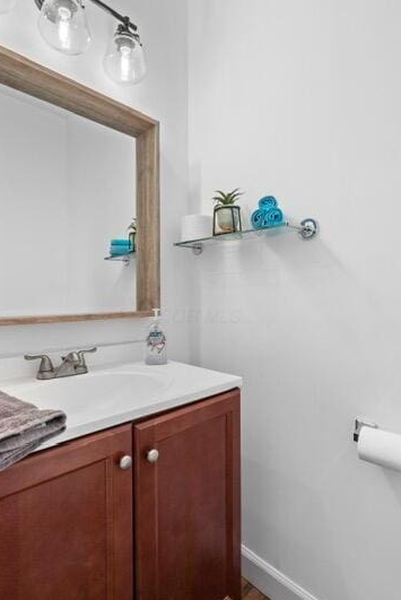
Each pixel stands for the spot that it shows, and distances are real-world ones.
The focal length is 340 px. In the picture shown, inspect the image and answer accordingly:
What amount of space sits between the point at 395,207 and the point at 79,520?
110 cm

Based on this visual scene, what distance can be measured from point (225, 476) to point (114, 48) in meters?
1.52

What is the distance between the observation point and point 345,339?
3.55 ft

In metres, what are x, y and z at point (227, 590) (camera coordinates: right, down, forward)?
(0.09, 0.92, 1.04)

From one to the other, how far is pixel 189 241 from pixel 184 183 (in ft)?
1.12

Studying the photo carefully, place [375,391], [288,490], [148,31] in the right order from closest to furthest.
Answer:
[375,391] < [288,490] < [148,31]

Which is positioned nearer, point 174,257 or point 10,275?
point 10,275

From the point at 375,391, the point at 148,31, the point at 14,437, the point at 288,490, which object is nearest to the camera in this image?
the point at 14,437

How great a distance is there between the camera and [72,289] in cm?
122

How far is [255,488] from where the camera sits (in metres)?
1.34

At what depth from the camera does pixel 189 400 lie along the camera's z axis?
2.99 feet

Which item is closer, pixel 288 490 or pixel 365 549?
pixel 365 549

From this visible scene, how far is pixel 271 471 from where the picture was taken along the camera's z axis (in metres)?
1.28

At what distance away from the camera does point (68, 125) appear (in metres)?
1.24

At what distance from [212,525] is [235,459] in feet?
0.64

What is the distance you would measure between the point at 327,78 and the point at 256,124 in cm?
28

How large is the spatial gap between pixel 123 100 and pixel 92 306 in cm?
82

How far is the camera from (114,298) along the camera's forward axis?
4.39ft

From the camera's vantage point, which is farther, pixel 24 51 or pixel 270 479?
pixel 270 479

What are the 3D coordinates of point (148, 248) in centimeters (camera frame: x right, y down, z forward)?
(-22, -21, 141)

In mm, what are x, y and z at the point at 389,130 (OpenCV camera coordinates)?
(529, -474, 990)

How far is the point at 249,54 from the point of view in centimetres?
137

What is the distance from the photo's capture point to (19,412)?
0.63 meters
